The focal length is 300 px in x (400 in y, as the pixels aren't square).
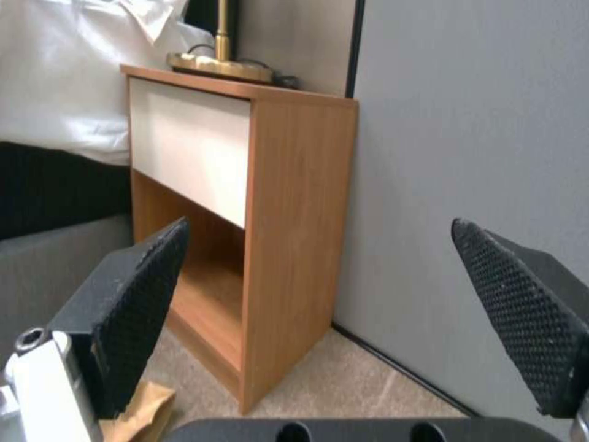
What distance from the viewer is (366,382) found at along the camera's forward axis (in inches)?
25.07

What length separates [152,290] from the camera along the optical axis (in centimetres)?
9.2

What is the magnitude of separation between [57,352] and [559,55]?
0.623 metres

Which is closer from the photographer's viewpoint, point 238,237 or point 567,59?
point 567,59

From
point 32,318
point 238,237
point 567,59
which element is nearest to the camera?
point 567,59

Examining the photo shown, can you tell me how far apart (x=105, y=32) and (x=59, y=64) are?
0.326 ft

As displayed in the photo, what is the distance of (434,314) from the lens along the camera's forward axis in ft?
2.014

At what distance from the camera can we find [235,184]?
480 millimetres

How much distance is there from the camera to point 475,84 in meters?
0.514

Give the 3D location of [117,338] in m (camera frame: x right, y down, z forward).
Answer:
(-0.046, 0.022, 0.077)

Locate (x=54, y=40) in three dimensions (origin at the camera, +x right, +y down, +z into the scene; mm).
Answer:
(-437, -251, 542)

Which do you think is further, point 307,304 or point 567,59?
point 307,304

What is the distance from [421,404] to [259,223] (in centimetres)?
44.6

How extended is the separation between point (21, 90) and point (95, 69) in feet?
0.409

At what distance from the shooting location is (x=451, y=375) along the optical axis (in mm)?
606

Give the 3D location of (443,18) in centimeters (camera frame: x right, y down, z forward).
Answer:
(26.7, -27.4, 52.8)

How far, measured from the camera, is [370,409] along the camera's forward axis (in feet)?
1.920

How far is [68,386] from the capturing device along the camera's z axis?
6.1 centimetres

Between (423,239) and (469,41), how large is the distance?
28.1 centimetres

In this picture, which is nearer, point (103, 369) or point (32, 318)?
point (103, 369)

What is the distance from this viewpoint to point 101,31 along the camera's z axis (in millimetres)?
596

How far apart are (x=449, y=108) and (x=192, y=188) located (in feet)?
1.589

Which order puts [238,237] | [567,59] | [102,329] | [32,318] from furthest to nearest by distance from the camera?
[238,237] > [32,318] > [567,59] > [102,329]
